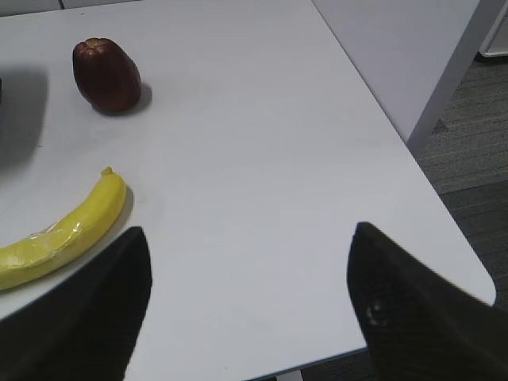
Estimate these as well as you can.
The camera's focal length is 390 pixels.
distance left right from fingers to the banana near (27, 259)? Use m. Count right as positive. -0.188
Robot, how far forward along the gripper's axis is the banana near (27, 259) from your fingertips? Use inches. 7.1
